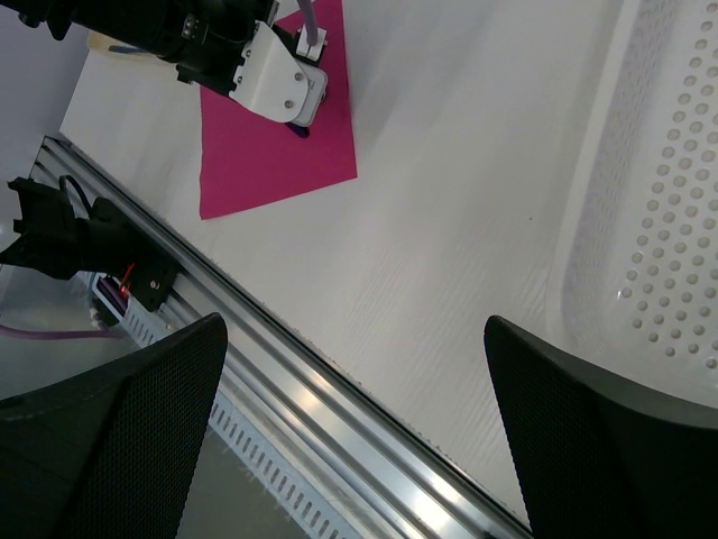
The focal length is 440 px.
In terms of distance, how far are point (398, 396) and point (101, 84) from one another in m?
0.620

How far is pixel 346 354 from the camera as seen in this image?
39.4 cm

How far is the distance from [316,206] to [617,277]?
0.260 metres

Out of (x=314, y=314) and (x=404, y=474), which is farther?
(x=314, y=314)

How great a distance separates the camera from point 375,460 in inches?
14.60

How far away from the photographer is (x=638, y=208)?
11.43 inches

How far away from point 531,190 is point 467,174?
52 millimetres

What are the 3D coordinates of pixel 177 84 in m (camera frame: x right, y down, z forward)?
(-0.229, -0.231, 0.546)

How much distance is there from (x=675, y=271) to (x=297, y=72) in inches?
11.11

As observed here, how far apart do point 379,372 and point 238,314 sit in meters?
0.173

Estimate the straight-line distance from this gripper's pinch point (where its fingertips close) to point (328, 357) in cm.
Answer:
26.4

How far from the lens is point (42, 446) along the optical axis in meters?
0.064

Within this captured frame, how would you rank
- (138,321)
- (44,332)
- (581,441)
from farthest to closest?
(44,332), (138,321), (581,441)

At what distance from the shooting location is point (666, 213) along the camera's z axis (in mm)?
282

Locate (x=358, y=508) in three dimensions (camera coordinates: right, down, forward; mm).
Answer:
(-2, 205, 374)

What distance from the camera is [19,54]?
63.0cm

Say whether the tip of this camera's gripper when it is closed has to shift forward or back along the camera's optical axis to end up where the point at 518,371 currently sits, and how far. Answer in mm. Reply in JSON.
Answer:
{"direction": "back", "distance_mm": 33}

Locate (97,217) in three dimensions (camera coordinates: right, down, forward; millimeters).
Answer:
(-358, -70, 591)

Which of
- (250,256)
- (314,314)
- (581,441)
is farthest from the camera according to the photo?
(250,256)

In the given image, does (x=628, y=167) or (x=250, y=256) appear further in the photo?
(x=250, y=256)

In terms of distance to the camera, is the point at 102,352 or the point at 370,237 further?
the point at 102,352

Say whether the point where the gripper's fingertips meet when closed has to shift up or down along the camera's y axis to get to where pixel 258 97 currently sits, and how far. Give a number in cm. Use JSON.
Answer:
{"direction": "up", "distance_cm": 13.9}

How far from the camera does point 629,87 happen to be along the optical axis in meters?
0.254

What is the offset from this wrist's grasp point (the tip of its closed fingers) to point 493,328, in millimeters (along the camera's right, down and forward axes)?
(46, 1, -7)

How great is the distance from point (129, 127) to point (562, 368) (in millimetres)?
648

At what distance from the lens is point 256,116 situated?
47.4cm

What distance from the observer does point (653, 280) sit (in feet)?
0.928
